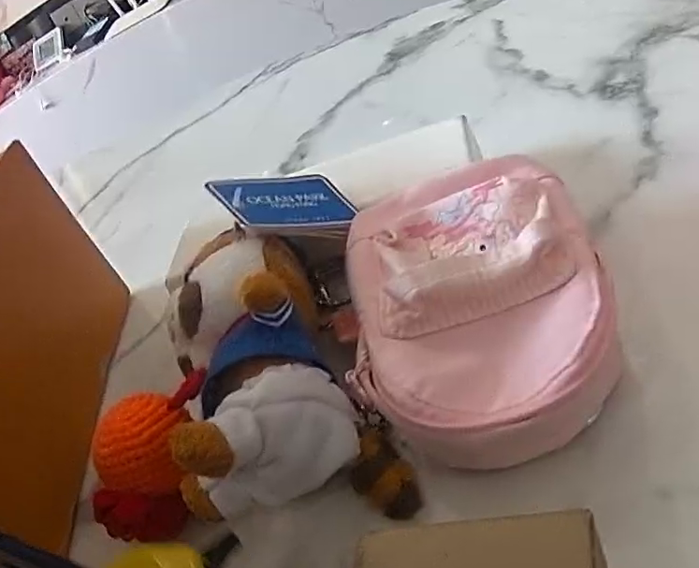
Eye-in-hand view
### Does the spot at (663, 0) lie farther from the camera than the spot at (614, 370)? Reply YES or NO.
YES

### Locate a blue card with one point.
(283, 206)

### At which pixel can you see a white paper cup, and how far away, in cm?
Not found

